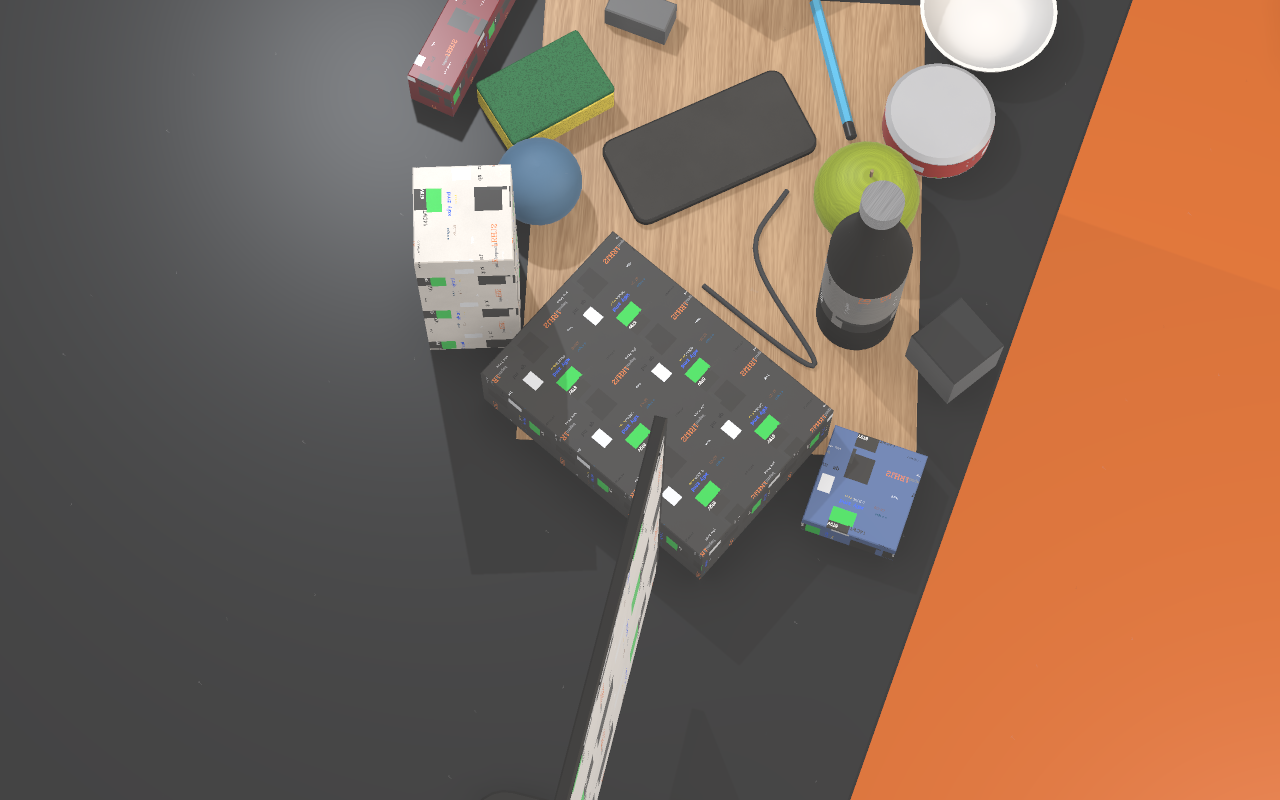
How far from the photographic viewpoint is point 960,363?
81.62 inches

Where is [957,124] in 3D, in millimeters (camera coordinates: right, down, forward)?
(244, -212, 2147)

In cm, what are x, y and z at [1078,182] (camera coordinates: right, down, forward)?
(48.1, -23.8, 306.4)

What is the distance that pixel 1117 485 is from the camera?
9.710 ft

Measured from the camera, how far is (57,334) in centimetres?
212.5

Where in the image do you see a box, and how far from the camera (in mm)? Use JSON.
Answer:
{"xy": [640, 369], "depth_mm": 2054}

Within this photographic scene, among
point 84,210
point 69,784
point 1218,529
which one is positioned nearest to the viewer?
point 69,784

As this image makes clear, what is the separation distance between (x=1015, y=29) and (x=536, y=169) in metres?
0.407

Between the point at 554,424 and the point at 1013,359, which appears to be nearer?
the point at 554,424

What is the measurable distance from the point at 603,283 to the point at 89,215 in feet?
1.342

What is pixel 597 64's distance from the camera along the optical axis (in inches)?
85.05

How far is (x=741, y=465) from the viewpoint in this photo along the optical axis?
203.3 centimetres

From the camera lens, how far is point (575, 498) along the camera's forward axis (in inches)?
82.27

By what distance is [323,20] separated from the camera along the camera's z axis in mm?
2207

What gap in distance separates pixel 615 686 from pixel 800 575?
1.015 feet

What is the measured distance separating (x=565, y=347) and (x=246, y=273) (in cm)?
26.6

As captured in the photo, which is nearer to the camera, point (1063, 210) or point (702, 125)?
point (702, 125)

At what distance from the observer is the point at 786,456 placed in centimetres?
203.5
